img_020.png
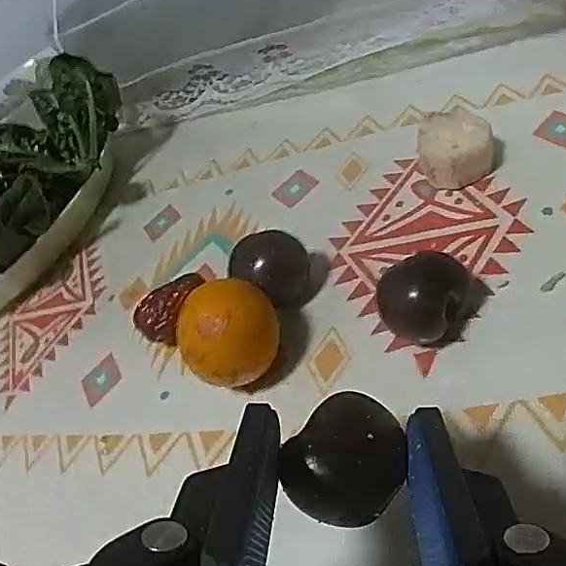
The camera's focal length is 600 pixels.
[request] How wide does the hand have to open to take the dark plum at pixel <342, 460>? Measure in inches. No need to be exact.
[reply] 1 inch
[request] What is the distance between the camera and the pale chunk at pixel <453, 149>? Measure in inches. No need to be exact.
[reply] 8 inches
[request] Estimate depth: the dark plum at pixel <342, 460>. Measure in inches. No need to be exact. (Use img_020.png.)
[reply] 5 inches
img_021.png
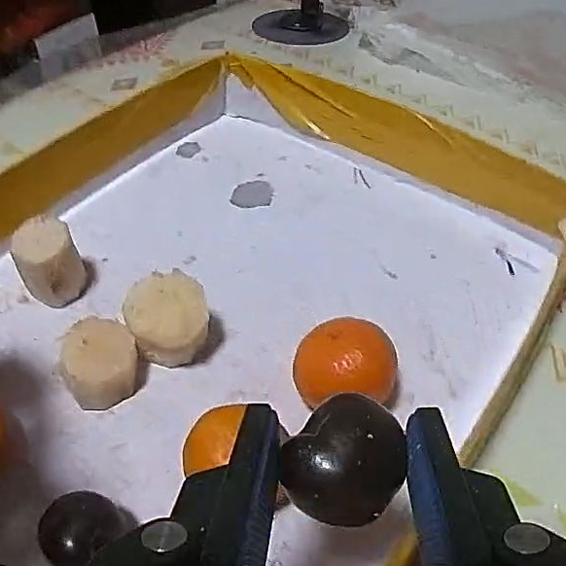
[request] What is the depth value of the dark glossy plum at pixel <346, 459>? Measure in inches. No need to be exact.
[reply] 4 inches
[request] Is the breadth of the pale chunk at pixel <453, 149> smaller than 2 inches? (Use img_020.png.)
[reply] yep
